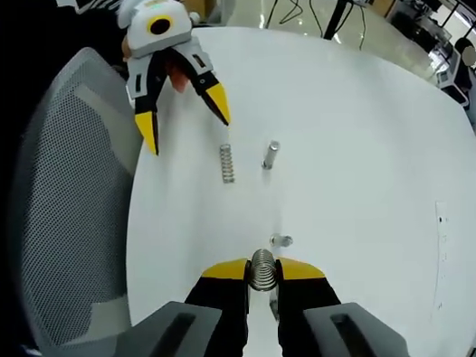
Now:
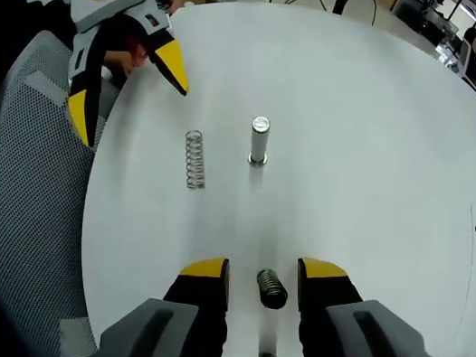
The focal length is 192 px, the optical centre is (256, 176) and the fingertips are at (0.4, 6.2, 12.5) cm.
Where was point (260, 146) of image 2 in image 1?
[271, 157]
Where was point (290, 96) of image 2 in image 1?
[292, 118]
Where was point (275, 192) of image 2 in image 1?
[281, 198]
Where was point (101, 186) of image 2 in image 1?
[147, 192]
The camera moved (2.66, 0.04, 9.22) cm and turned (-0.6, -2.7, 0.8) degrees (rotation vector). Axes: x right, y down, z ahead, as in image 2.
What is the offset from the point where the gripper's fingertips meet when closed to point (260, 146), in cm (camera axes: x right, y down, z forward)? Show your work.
Same point in image 1: (271, 157)
Lens distortion: small
Without the rotation = (271, 157) rotated by (0.6, 2.7, -0.8) degrees = (280, 155)
Parallax in x = 280 − 260 = 20 px
Pixels from centre = 280 − 256 = 24 px
Depth = (focal length × move right − pixels from centre × move ahead) ÷ parallax = (192 × 2.66 − 24 × 9.22) ÷ 20 = (510.72 − 221.28) ÷ 20 = 289.44 ÷ 20 = 14.5 cm
Right of the camera = (x − centre x) × depth ÷ focal length = (260 − 256) × 14.5 ÷ 192 = 0.3 cm
Down from the camera = (y − centre y) × depth ÷ focal length = (146 − 176) × 14.5 ÷ 192 = -2.3 cm
Offset = (right, down, depth) − fingertips = (0.3, -2.3, 14.5) − (0.4, 6.2, 12.5) = (-0.1, -8.5, 2.0) cm
Between the fingers? no
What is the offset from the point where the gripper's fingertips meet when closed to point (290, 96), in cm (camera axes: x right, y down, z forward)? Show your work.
Same point in image 1: (292, 118)
Lens distortion: too large to triangulate
Estimated depth ≈ 20.2 cm
Right of the camera ≈ 3.9 cm
Down from the camera ≈ -9.2 cm
Offset = (right, down, depth) − fingertips = (3.9, -9.2, 20.2) − (0.4, 6.2, 12.5) = (3.5, -15.4, 7.7) cm
Between the fingers? no
